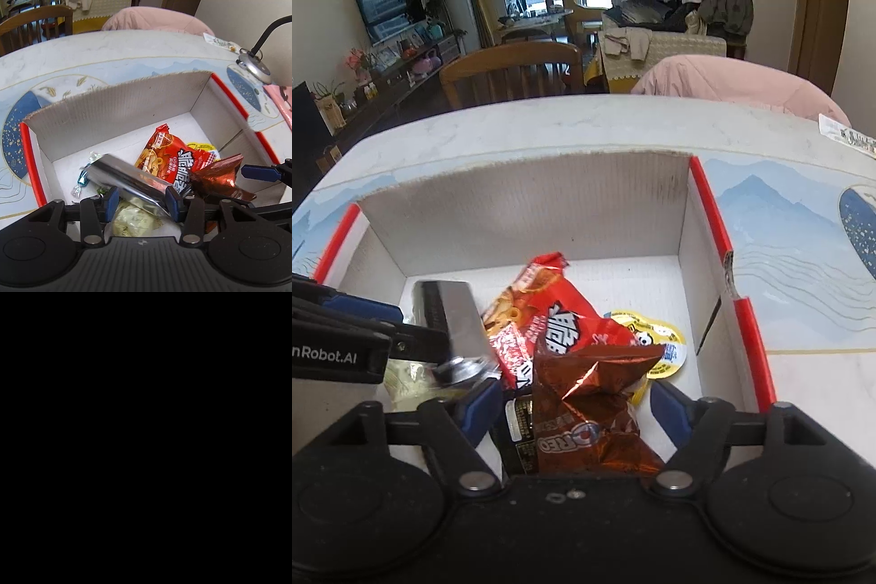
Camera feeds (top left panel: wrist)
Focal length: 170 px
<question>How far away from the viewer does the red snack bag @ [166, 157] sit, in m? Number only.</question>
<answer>0.225</answer>
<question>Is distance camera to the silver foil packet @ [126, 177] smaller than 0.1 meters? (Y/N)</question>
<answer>N</answer>
